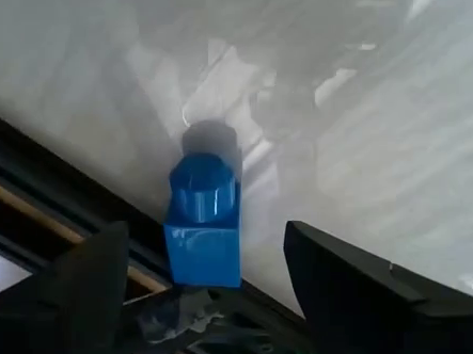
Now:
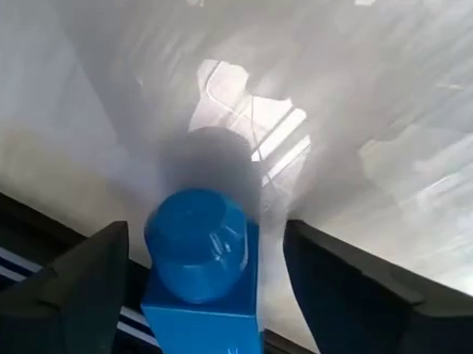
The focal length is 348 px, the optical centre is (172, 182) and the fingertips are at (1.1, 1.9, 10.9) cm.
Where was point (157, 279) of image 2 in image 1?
[176, 207]
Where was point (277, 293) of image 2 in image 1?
[251, 243]
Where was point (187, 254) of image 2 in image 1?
[198, 185]
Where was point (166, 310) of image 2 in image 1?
[181, 229]
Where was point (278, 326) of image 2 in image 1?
[250, 274]
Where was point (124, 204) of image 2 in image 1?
[141, 160]
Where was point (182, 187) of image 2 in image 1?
[190, 152]
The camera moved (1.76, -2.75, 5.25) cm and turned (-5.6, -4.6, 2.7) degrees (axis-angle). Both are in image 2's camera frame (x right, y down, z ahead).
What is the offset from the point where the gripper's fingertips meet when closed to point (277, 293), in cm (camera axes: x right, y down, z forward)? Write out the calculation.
Match in image 1: (251, 243)
Lens distortion: small
Without the rotation = (251, 243) rotated by (5.6, 4.6, -2.7) degrees = (282, 205)
Shift in y = 205 − 293 = -88 px
Pixels from centre = 205 − 182 = 23 px
Depth = (focal length × move down − pixels from centre × move ahead) / shift = (348 × (-2.75) − 23 × 5.25) / (-88) = (-957 − 120.75) / (-88) = -1077.75 / (-88) = 12.2 cm
Right of the camera = (x − centre x) × depth / focal length = (277 − 172) × 12.2 / 348 = 3.7 cm
Down from the camera = (y − centre y) × depth / focal length = (293 − 182) × 12.2 / 348 = 3.9 cm
From the fingertips = (right, down, depth) − fingertips = (3.7, 3.9, 12.2) − (1.1, 1.9, 10.9) = (2.6, 2.0, 1.3) cm
Between the fingers? no
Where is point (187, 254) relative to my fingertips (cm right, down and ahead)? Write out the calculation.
Match in image 1: (198, 185)
Lens distortion: small
Without the rotation = (198, 185) rotated by (5.6, 4.6, -2.7) degrees = (226, 149)
Shift in y = 149 − 254 = -105 px
Pixels from centre = 149 − 182 = -33 px
Depth = (focal length × move down − pixels from centre × move ahead) / shift = (348 × (-2.75) − (-33) × 5.25) / (-105) = (-957 − (-173.25)) / (-105) = -783.75 / (-105) = 7.5 cm
Right of the camera = (x − centre x) × depth / focal length = (187 − 172) × 7.5 / 348 = 0.3 cm
Down from the camera = (y − centre y) × depth / focal length = (254 − 182) × 7.5 / 348 = 1.6 cm
From the fingertips = (right, down, depth) − fingertips = (0.3, 1.6, 7.5) − (1.1, 1.9, 10.9) = (-0.8, -0.3, -3.4) cm
Between the fingers? maybe
